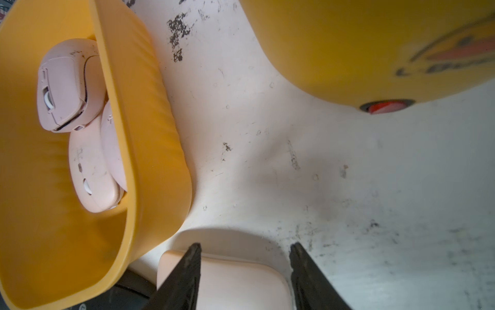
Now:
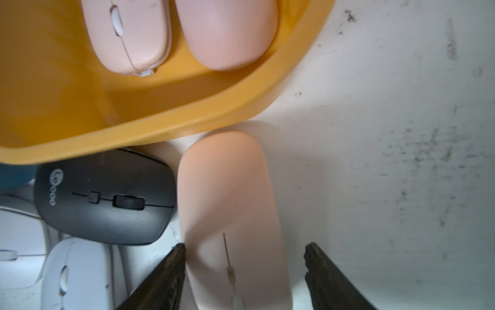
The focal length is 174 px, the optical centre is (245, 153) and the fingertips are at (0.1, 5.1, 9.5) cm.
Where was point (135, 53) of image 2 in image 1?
[101, 202]
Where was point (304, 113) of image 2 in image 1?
[210, 221]
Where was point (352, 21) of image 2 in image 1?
[228, 150]
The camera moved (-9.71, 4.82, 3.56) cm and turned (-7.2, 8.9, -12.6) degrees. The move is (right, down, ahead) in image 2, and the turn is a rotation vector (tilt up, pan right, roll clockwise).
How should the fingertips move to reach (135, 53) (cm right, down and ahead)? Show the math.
In image 1: (101, 202)
Lens distortion: small, but non-square pixels can throw off triangulation
Estimated depth ≈ 10.8 cm
Right of the camera ≈ -6.9 cm
Down from the camera ≈ -5.8 cm
Offset = (right, down, depth) − fingertips = (-6.9, -5.8, 10.8) − (0.1, 5.1, 9.5) = (-7.0, -10.9, 1.3) cm
Between the fingers? no
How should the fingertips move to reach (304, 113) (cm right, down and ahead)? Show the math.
In image 1: (210, 221)
Lens distortion: small
Without the rotation = (210, 221) rotated by (7.2, -8.9, 12.6) degrees = (171, 187)
Disparity in x = 171 − 304 = -133 px
Pixels from centre = 171 − 245 = -74 px
Depth = (focal length × move right − pixels from centre × move ahead) / disparity = (174 × (-9.71) − (-74) × 3.56) / (-133) = (-1689.54 − (-263.44)) / (-133) = -1426.1 / (-133) = 10.7 cm
Right of the camera ≈ 3.6 cm
Down from the camera ≈ -2.3 cm
Offset = (right, down, depth) − fingertips = (3.6, -2.3, 10.7) − (0.1, 5.1, 9.5) = (3.5, -7.4, 1.2) cm
Between the fingers? no
